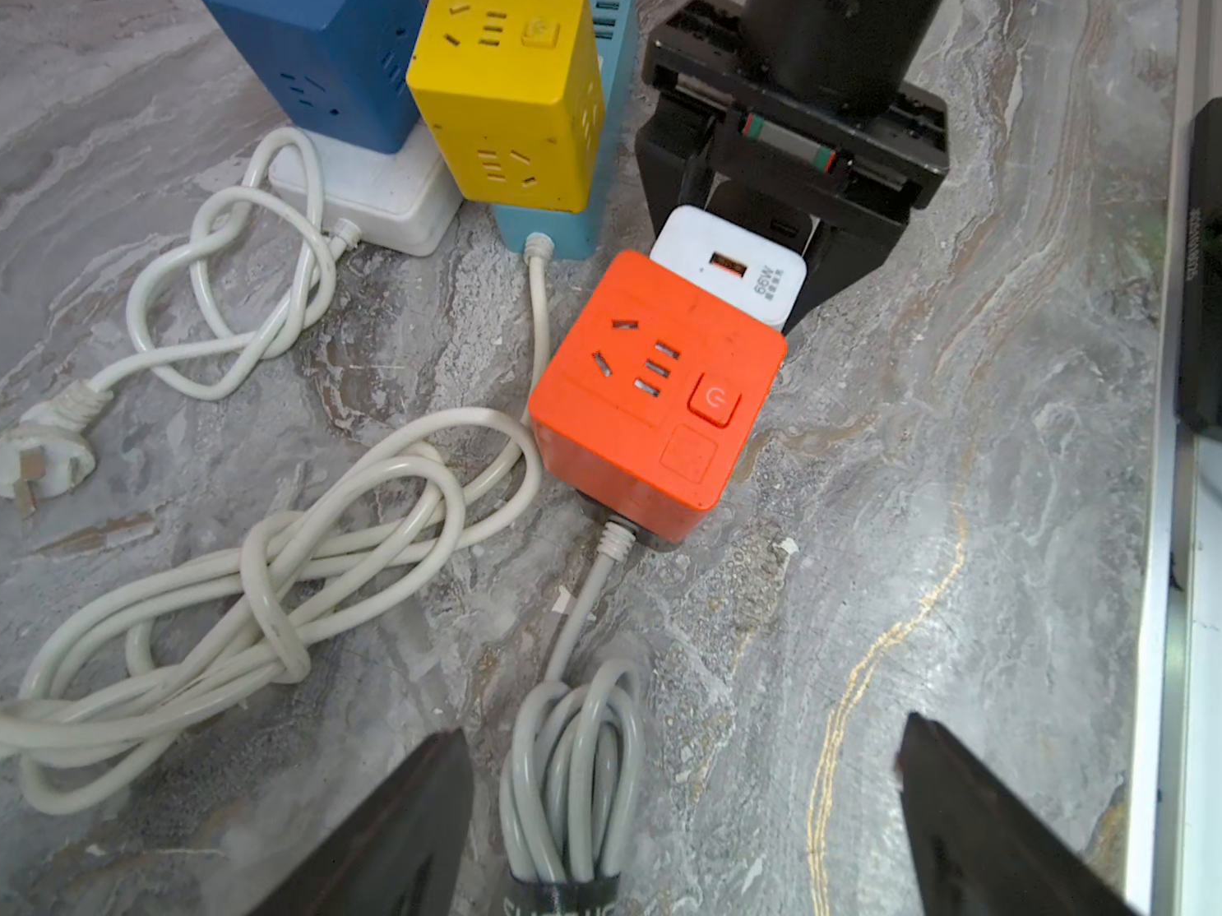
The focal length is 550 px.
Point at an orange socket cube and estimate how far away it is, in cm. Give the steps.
Pixel: (645, 404)
Edges: (561, 344), (742, 447)
Span in pixels = √((742 − 561)² + (447 − 344)²) = 208 px
True span ≈ 6.2 cm
Depth = focal length × true span / span in pixels = 550 × 6.2 / 208 = 16.4 cm
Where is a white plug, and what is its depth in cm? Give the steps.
Pixel: (728, 260)
Edges: (663, 229), (797, 296)
Span in pixels = √((797 − 663)² + (296 − 229)²) = 150 px
True span ≈ 5.1 cm
Depth = focal length × true span / span in pixels = 550 × 5.1 / 150 = 18.7 cm
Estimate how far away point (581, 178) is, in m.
0.24
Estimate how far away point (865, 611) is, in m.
0.23
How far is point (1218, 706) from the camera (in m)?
0.22
